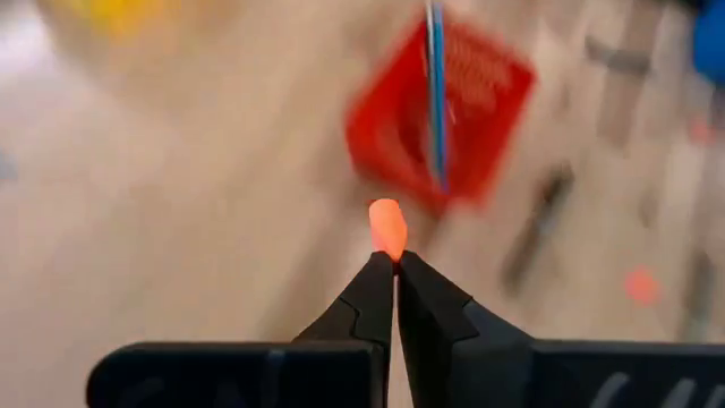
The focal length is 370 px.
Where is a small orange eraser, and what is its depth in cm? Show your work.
Location: (386, 227)
Opposite edges: (370, 232), (406, 228)
Size in pixels = sqrt((406 - 370)^2 + (232 - 228)^2) = 36 px
Physical size: about 1.1 cm
Distance = focal length * physical size / size in pixels = 370 * 1.1 / 36 = 11.3 cm
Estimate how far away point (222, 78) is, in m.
0.31
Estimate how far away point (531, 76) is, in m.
0.30
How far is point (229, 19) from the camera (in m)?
0.33
